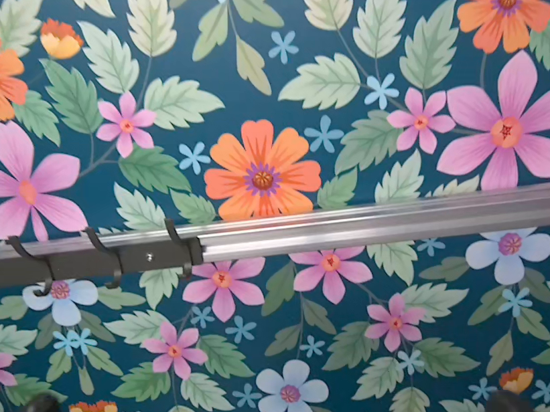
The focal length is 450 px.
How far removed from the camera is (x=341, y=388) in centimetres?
55.1

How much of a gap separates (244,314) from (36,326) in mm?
253

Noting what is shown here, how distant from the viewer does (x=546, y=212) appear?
427 mm

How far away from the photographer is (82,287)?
0.523m

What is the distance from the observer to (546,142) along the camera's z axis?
0.425m

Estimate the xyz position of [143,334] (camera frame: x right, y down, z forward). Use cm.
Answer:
(-15.6, 14.0, 54.3)

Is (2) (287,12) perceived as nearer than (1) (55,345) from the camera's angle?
Yes

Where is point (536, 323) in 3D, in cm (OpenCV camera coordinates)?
(27.8, 11.4, 50.5)

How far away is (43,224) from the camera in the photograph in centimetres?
47.7

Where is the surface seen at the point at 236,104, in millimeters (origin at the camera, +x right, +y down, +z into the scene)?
(-36, -91, 416)

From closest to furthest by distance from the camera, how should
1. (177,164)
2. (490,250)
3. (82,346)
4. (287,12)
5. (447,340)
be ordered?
(287,12)
(177,164)
(490,250)
(447,340)
(82,346)

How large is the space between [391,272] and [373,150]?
130 millimetres

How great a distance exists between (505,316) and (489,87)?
0.774 feet

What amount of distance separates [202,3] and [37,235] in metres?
0.294

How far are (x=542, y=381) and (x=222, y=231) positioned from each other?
1.293ft

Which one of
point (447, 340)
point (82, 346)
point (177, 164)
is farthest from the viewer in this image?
point (82, 346)

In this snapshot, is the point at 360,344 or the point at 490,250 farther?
the point at 360,344

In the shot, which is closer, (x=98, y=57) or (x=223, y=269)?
(x=98, y=57)

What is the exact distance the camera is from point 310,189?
0.447 meters

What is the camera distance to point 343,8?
0.381m

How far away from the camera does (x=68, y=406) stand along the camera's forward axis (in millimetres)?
584

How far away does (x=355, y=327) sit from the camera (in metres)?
0.517

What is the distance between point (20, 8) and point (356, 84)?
12.42 inches
